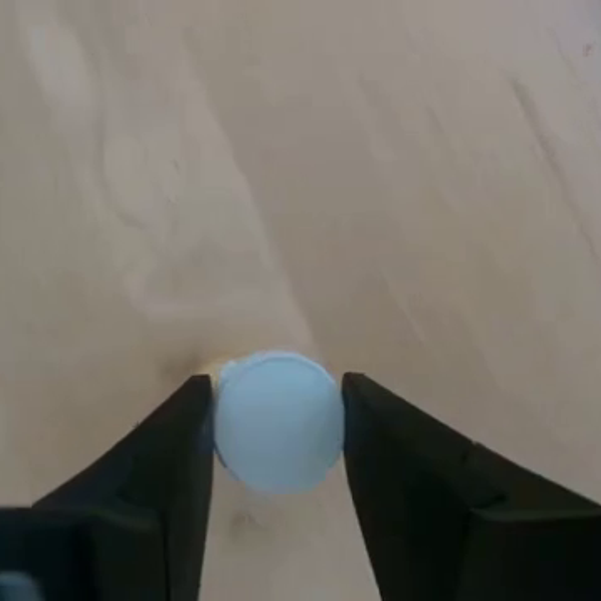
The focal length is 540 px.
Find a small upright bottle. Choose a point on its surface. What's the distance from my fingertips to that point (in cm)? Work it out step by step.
Where the fingertips would meet: pixel (273, 394), depth: about 10.9 cm
Small upright bottle: pixel (276, 419), depth: about 9.9 cm
Forward = object depth - fingertip depth = 9.9 - 10.9 = -1.0 cm
Right of the fingertips: about 0.0 cm
Down from the fingertips: about 0.3 cm
Distance = sqrt(forward^2 + right^2 + down^2) = sqrt((-1.0)^2 + 0.0^2 + 0.3^2) = 1.0 cm
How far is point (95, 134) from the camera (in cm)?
16.7
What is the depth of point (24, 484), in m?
0.157
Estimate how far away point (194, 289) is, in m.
0.165
